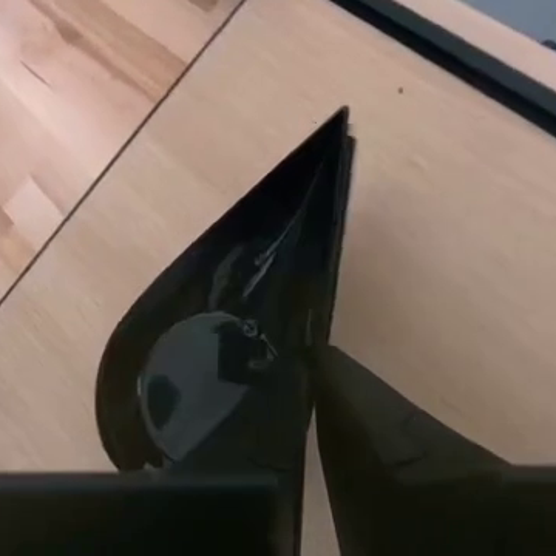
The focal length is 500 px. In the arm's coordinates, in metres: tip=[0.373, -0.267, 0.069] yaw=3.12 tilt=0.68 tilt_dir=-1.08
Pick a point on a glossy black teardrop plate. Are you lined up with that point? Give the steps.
Glossy black teardrop plate: at (221, 323)
Going straight down, the gripper lands at: (342, 373)
Error right in the picture ≈ -0.021 m
Error up in the picture ≈ 0.011 m
Picture right, in the arm's axes = (cos(yaw), sin(yaw)) = (cos(3.12), sin(3.12)) = (-1.000, 0.022)
Picture up, in the arm's axes = (-sin(yaw), cos(yaw)) = (-0.022, -1.000)
Move = error right × picture right + error up × picture up = -0.021 × (-1.000, 0.022) + 0.011 × (-0.022, -1.000) = (0.021, -0.011) m
New position = tip + move = (0.373, -0.267) + (0.021, -0.011) = (0.394, -0.278) m
Length of the move = √(0.021² + (-0.011)²) = 0.024 m
Lined up (within 0.02 m)? 0.024 ≥ 0.02, so no
